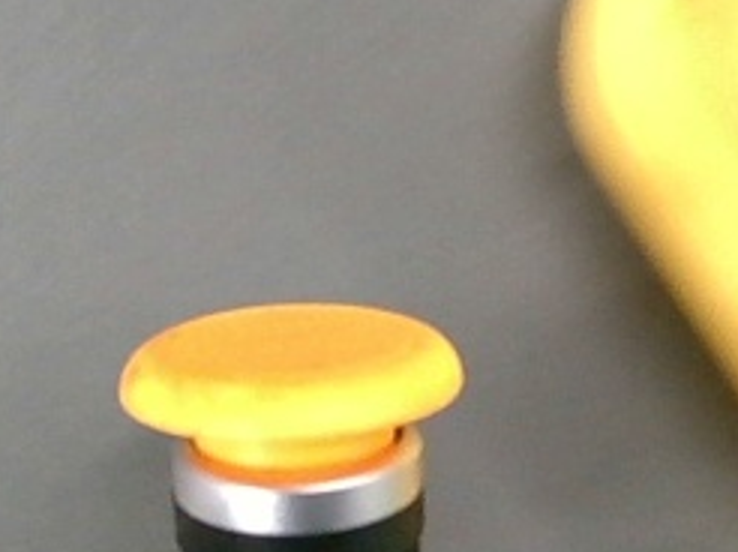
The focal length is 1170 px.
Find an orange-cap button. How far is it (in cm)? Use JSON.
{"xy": [274, 385], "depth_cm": 12.8}
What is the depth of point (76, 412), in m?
0.25
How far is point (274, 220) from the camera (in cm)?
24.1
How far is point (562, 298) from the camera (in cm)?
24.3
